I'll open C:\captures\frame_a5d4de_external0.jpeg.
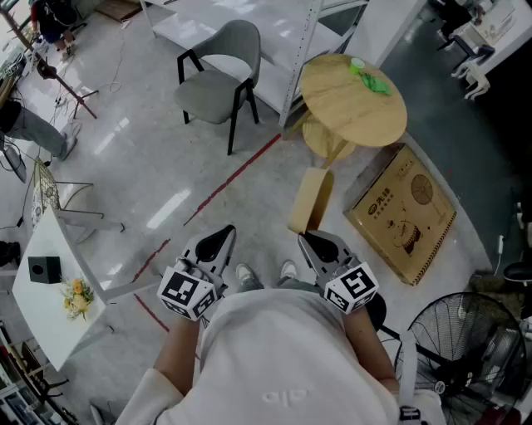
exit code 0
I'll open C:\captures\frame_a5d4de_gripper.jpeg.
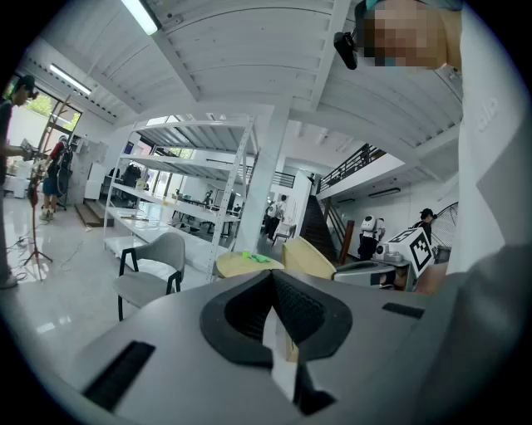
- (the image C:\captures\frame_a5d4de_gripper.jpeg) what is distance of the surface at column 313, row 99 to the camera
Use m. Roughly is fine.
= 1.3
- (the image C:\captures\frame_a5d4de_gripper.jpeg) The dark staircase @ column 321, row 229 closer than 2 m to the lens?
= No
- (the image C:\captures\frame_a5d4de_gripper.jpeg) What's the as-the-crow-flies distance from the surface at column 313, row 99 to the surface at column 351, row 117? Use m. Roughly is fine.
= 0.7
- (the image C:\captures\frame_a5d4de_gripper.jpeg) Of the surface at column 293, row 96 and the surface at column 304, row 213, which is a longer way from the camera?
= surface at column 304, row 213
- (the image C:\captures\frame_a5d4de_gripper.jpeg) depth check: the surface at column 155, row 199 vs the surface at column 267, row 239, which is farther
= surface at column 267, row 239
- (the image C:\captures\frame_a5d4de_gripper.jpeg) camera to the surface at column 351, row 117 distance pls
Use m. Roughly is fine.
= 1.4
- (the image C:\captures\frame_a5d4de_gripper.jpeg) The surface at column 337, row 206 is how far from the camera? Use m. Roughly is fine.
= 5.8
